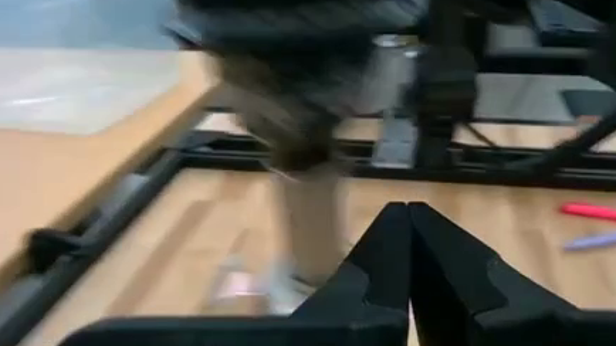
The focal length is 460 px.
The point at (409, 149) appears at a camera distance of 645 mm.
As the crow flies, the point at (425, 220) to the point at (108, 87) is 774 mm.
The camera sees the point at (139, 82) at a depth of 823 mm.
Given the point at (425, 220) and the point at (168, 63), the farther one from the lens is the point at (168, 63).
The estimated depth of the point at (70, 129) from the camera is 779 mm.
